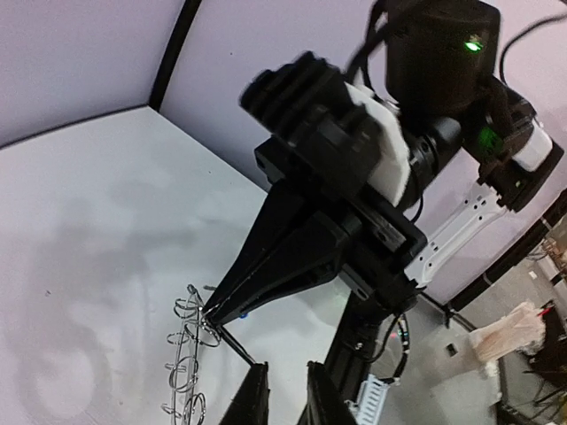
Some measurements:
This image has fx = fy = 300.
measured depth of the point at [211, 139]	31.2 in.
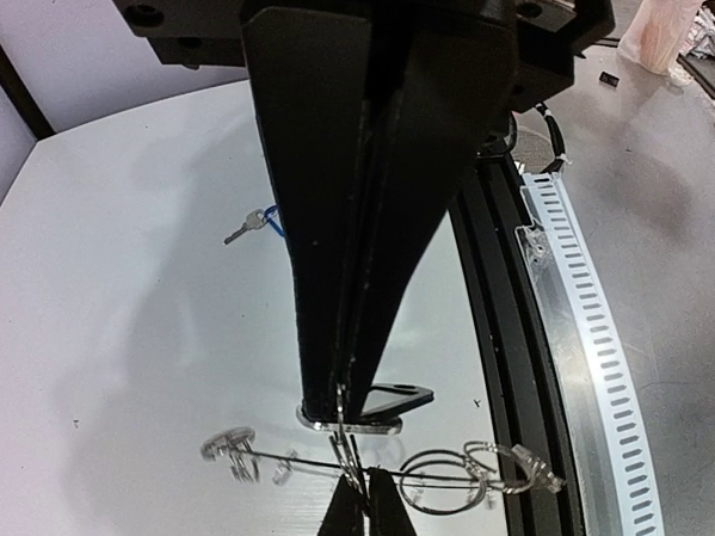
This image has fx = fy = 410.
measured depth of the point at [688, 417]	9.8 in.
